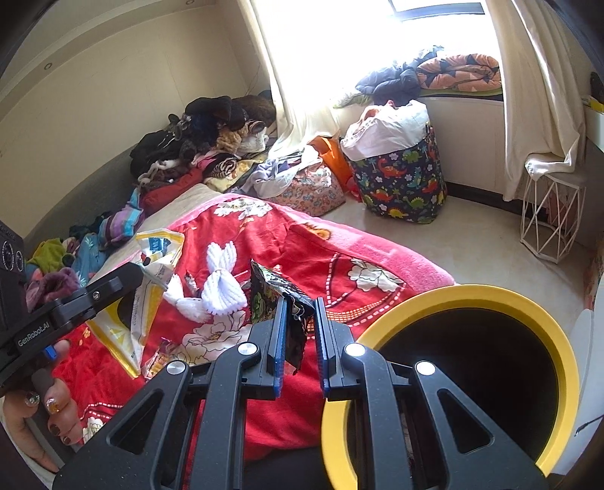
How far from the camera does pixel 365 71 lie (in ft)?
4.491

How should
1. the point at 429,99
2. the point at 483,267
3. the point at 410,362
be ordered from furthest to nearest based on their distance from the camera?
the point at 429,99, the point at 483,267, the point at 410,362

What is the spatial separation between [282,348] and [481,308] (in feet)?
0.799

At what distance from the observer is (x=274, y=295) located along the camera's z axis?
5.06 inches

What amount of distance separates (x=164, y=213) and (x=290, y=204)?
0.792m

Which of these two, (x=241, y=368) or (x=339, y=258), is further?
(x=339, y=258)

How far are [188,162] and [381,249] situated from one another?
5.501 ft

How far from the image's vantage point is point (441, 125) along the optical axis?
1000mm

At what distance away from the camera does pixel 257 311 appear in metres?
0.144

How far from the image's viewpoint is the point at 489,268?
0.753 metres

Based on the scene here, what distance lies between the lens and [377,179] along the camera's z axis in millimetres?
1103

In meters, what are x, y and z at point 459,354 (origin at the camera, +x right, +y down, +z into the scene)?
(0.198, 0.134, 0.216)

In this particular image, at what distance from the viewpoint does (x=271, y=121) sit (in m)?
1.660

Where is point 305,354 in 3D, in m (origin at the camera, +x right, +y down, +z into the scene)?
(0.006, 0.118, 0.237)

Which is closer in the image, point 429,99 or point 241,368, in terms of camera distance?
point 241,368

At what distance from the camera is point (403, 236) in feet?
3.667

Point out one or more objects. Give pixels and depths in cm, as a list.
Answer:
- dark wrapper [287, 302]: 11.7 cm

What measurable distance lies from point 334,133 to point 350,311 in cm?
161.6
